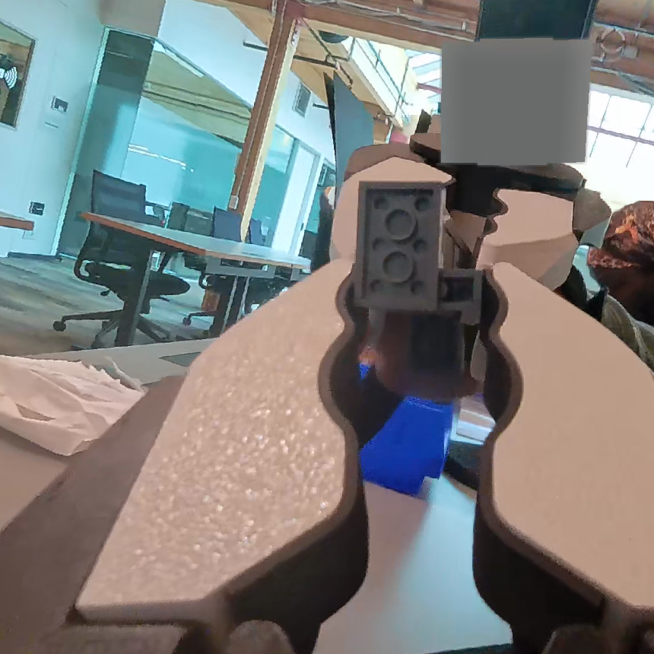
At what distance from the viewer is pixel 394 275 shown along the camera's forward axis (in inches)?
4.51

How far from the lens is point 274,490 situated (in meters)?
0.08

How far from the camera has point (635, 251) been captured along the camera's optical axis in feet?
3.22

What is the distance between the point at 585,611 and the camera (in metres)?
0.06

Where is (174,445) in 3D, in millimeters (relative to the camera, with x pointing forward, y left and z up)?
(85, 19, -15)

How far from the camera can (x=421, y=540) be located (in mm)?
580

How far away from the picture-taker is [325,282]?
0.386ft

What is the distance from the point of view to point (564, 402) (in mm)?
85

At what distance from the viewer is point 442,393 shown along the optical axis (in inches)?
5.62

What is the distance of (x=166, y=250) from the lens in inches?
146.89
